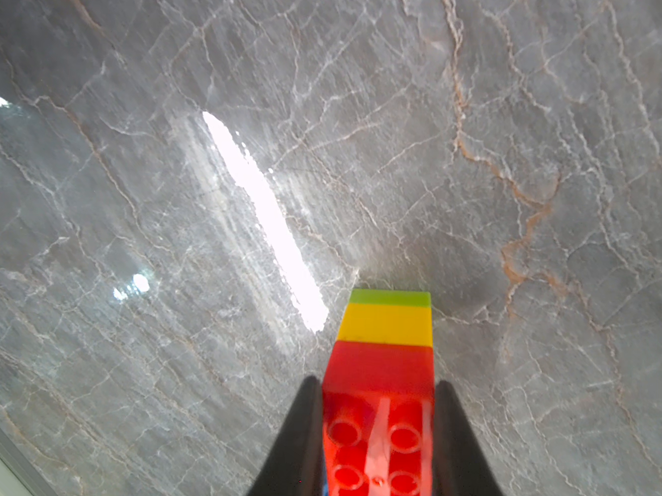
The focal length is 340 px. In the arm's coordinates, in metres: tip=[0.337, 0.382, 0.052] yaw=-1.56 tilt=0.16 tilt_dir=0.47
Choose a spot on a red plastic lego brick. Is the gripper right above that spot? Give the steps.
Red plastic lego brick: at (378, 382)
Where the gripper would land: (377, 401)
Error right in the picture ≈ 0.000 m
Error up in the picture ≈ 0.006 m
Picture right, in the arm's axes = (cos(yaw), sin(yaw)) = (cos(-1.56), sin(-1.56)) = (0.011, -1.000)
Picture up, in the arm's axes = (-sin(yaw), cos(yaw)) = (1.000, 0.011)
Move = error right * picture right + error up * picture up = 0.000 * (0.011, -1.000) + 0.006 * (1.000, 0.011) = (0.006, 0.000) m
Target = tip + move = (0.337, 0.382) + (0.006, 0.000) = (0.343, 0.382) m
Distance to move = sqrt(0.006^2 + 0.000^2) = 0.006 m
Lined up (within 0.02 m)? 0.006 < 0.02, so yes
